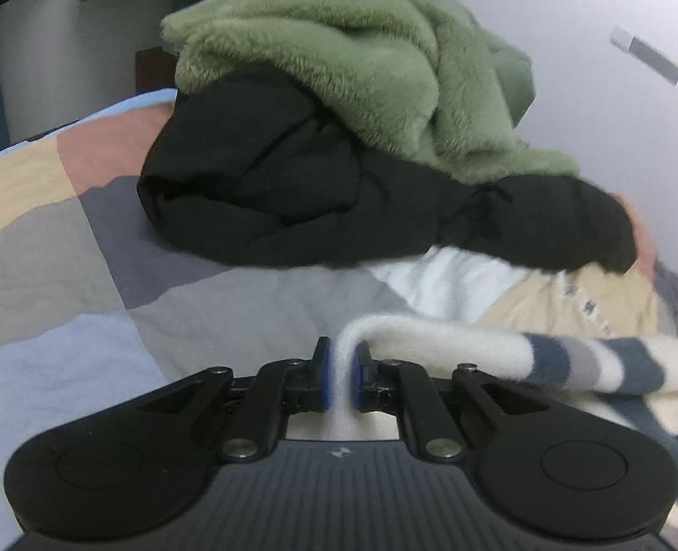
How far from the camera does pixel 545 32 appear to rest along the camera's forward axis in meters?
1.002

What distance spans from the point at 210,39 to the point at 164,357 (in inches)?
12.82

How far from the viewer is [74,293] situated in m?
0.206

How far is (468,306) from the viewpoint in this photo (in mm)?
285

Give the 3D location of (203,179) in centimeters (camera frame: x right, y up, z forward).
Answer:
(-10.6, 7.4, 24.6)

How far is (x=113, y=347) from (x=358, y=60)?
0.323 meters

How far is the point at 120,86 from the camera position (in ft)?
3.973

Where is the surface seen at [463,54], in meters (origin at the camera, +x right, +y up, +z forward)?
(0.155, 0.278, 0.347)

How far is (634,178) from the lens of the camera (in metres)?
1.050

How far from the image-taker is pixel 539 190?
1.158 ft

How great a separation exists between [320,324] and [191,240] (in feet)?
0.397

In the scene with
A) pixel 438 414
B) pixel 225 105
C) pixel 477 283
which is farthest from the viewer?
pixel 477 283

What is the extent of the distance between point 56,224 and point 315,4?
0.360 metres

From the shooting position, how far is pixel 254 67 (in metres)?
0.285

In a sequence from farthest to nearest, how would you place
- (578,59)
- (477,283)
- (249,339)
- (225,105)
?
(578,59) → (477,283) → (225,105) → (249,339)

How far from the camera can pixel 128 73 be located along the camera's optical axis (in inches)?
46.72

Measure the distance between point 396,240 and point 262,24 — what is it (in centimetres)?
27.1

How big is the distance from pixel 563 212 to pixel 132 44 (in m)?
1.698

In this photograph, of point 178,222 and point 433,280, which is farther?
point 433,280

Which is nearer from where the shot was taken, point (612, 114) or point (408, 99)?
point (408, 99)

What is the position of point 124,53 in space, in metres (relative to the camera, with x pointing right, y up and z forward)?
(-0.972, 0.992, 1.075)

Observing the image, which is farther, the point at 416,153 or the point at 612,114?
the point at 612,114

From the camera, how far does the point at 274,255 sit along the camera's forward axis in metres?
0.271
